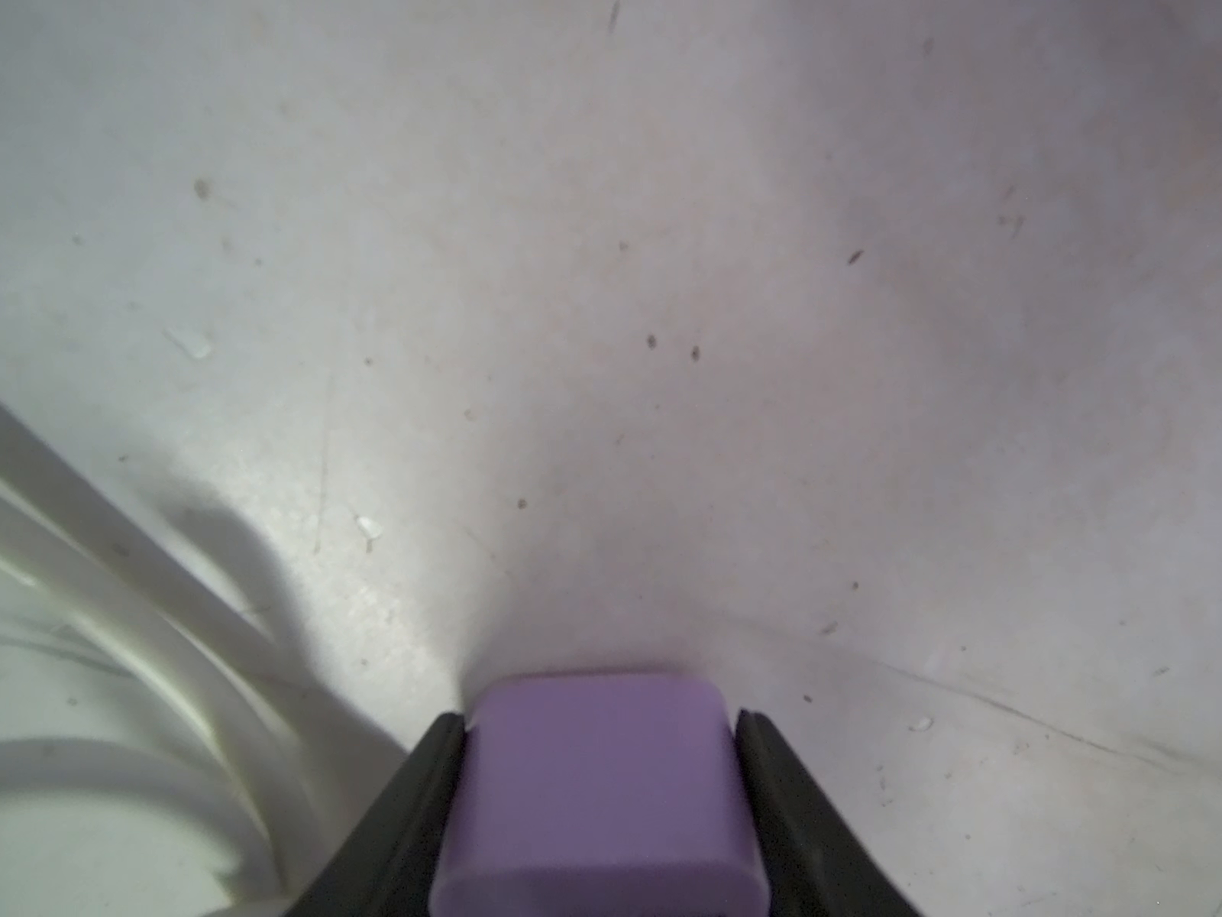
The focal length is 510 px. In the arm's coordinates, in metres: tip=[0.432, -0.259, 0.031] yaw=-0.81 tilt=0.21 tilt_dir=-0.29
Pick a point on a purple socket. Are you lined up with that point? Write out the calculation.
Purple socket: at (599, 795)
Spot straight below the gripper: (608, 742)
Error right in the image ≈ -0.004 m
Error up in the image ≈ 0.010 m, ignoring height (the point only appears below the landing spot because of the viewpoint)
Image right, in the arm's axes = (cos(yaw), sin(yaw)) = (cos(-0.81), sin(-0.81)) = (0.689, -0.724)
Image up, in the arm's axes = (-sin(yaw), cos(yaw)) = (0.724, 0.689)
Move = error right × image right + error up × image up = -0.004 × (0.689, -0.724) + 0.010 × (0.724, 0.689) = (0.004, 0.010) m
Goal = tip + move = (0.432, -0.259) + (0.004, 0.010) = (0.436, -0.249) m
Distance to move = √(0.004² + 0.010²) = 0.011 m
Lined up (within 0.02 m)? 0.011 < 0.02, so yes
